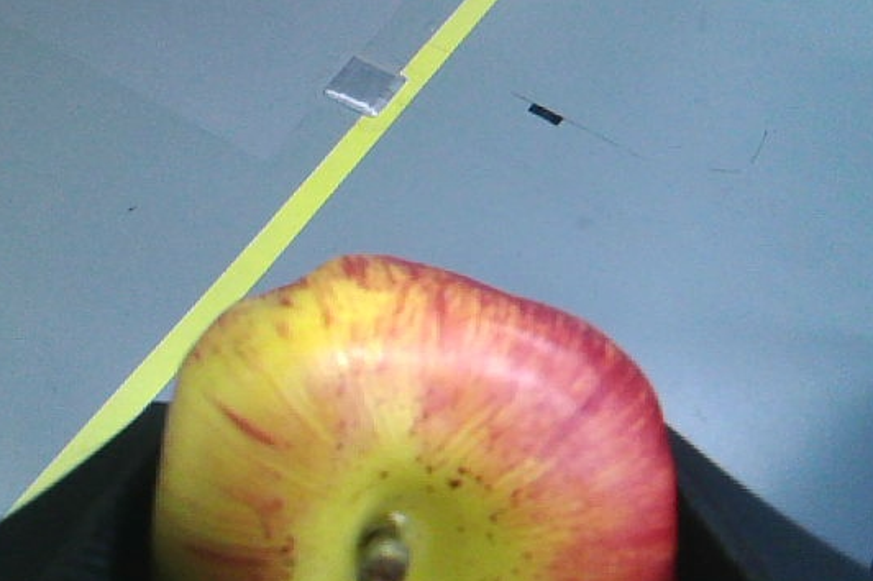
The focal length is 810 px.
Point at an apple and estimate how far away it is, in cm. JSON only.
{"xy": [417, 471], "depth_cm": 9.4}
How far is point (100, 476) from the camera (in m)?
0.09
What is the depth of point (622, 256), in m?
1.31
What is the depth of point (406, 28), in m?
1.60
